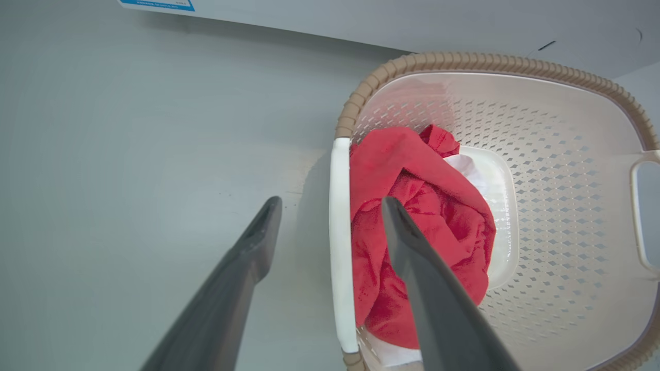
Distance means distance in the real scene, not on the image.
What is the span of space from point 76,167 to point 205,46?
18.5 centimetres

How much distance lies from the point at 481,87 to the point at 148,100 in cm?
31.6

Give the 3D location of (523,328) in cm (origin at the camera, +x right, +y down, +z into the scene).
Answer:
(19.1, 13.0, 24.0)

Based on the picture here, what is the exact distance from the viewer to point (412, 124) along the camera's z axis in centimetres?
22.8

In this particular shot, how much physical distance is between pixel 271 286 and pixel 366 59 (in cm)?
29.3

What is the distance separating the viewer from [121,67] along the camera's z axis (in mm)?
256

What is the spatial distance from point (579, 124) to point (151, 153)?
1.367 feet

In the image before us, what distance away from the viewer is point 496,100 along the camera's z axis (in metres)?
0.207

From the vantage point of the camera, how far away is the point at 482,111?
0.748ft

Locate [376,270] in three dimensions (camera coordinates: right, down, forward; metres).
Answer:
(0.031, 0.048, 0.165)

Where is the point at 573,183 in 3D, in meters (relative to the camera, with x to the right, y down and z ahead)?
(0.250, -0.015, 0.248)

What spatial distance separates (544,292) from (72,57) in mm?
559

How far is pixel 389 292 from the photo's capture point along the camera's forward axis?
0.564 feet

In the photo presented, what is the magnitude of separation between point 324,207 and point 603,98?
0.264m

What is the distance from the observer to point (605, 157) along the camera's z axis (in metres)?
0.220

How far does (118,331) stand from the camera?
0.235 metres

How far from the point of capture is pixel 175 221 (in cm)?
25.6

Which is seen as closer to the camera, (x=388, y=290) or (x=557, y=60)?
(x=388, y=290)

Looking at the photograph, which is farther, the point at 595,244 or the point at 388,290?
the point at 595,244

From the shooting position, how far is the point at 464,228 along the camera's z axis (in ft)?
0.615

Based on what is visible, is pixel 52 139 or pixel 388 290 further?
pixel 52 139
